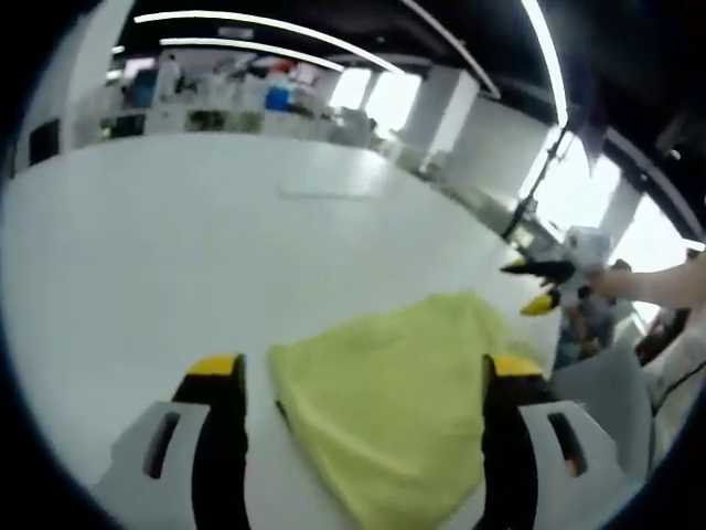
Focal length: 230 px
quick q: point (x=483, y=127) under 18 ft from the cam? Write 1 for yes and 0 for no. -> 1
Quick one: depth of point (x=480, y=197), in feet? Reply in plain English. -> I'd estimate 7.3 ft.
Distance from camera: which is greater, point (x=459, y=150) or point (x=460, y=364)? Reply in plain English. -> Point (x=459, y=150), it's more distant.
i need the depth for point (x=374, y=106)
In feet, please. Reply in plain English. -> It's roughly 16.0 ft from the lens.
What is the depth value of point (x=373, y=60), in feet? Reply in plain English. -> Maybe 13.3 ft.
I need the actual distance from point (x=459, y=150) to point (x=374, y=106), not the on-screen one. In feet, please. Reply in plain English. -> About 7.7 ft, straight-line.
